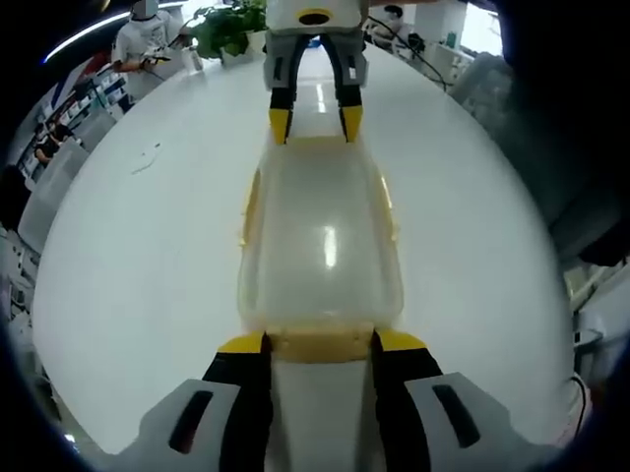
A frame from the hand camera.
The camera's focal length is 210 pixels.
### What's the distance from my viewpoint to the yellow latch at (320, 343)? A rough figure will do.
4in

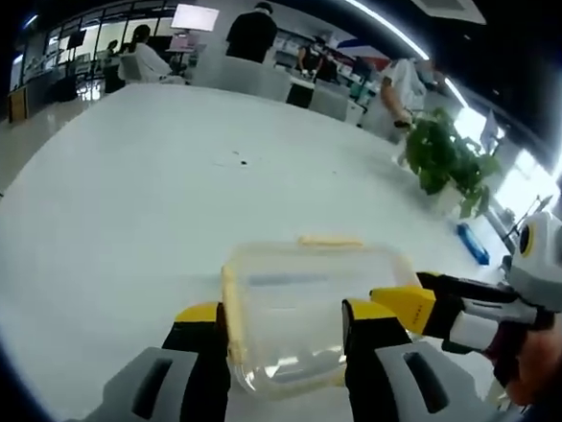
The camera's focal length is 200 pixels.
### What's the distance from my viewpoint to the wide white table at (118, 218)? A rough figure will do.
7in

